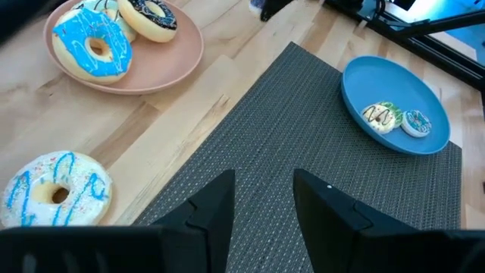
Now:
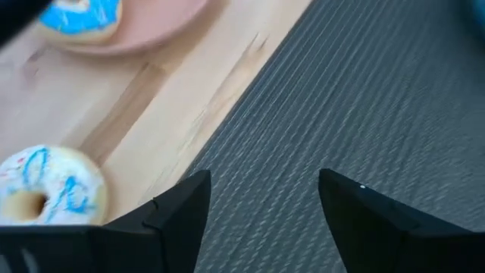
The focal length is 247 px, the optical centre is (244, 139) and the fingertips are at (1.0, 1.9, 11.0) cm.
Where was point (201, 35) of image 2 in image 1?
[183, 90]
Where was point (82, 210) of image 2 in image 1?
[101, 197]
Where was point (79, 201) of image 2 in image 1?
[99, 191]
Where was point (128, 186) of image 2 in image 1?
[125, 186]
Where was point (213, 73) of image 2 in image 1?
[192, 116]
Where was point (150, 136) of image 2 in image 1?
[145, 153]
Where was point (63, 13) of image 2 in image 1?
[95, 61]
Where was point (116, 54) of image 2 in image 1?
[121, 94]
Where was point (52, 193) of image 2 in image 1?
[78, 184]
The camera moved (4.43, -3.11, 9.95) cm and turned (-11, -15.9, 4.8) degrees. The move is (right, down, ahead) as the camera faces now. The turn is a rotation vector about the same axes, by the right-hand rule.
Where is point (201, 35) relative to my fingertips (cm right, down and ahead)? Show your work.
Same point in image 1: (183, 90)
Lens distortion: small
Corrected for the turn = (183, 90) rotated by (11, 15.9, -4.8) degrees = (245, 43)
Disparity in x = 245 − 201 = 44 px
Pixels from centre = 245 − 244 = 1 px
Depth = (focal length × move right − pixels from centre × move ahead) ÷ disparity = (247 × 4.43 − 1 × 9.95) ÷ 44 = (1094.21 − 9.95) ÷ 44 = 1084.26 ÷ 44 = 24.6 cm
Right of the camera = (x − centre x) × depth ÷ focal length = (201 − 244) × 24.6 ÷ 247 = -4.3 cm
Down from the camera = (y − centre y) × depth ÷ focal length = (35 − 139) × 24.6 ÷ 247 = -10.4 cm
Offset = (right, down, depth) − fingertips = (-4.3, -10.4, 24.6) − (1.0, 1.9, 11.0) = (-5.3, -12.3, 13.6) cm
Between the fingers? no
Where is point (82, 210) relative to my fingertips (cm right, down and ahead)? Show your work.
Same point in image 1: (101, 197)
Lens distortion: small
Corrected for the turn = (101, 197) rotated by (11, 15.9, -4.8) degrees = (187, 152)
Disparity in x = 187 − 82 = 105 px
Pixels from centre = 187 − 244 = -57 px
Depth = (focal length × move right − pixels from centre × move ahead) ÷ disparity = (247 × 4.43 − (-57) × 9.95) ÷ 105 = (1094.21 − (-567.15)) ÷ 105 = 1661.36 ÷ 105 = 15.8 cm
Right of the camera = (x − centre x) × depth ÷ focal length = (82 − 244) × 15.8 ÷ 247 = -10.4 cm
Down from the camera = (y − centre y) × depth ÷ focal length = (210 − 139) × 15.8 ÷ 247 = 4.5 cm
Offset = (right, down, depth) − fingertips = (-10.4, 4.5, 15.8) − (1.0, 1.9, 11.0) = (-11.4, 2.6, 4.8) cm
Between the fingers? no
